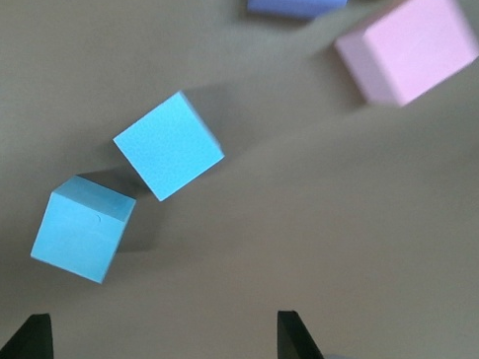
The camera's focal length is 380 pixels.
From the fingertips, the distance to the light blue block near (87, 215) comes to 0.16 meters.
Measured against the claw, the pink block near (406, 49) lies right.
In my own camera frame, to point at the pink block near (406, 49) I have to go up.
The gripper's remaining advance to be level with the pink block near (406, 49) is 0.12 meters.
